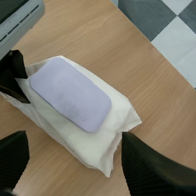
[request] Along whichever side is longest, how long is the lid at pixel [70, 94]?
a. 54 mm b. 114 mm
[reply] b.
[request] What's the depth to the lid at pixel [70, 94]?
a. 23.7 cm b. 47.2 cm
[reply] a.
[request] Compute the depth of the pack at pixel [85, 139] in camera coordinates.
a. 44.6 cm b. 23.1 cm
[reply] b.
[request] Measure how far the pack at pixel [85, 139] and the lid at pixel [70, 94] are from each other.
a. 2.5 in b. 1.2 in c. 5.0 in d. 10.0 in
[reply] a.
